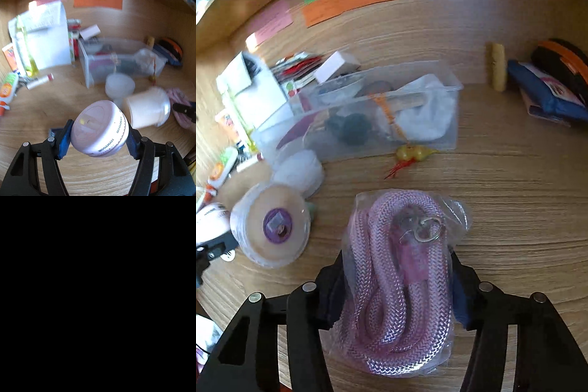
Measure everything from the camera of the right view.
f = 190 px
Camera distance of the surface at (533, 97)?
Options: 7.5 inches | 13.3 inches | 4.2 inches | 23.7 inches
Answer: 7.5 inches
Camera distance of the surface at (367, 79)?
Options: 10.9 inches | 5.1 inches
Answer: 10.9 inches
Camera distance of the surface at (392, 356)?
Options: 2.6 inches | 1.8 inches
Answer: 2.6 inches
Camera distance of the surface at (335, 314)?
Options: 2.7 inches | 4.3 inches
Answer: 2.7 inches
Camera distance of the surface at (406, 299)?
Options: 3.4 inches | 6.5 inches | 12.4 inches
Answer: 3.4 inches
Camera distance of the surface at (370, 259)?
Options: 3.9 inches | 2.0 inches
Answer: 3.9 inches
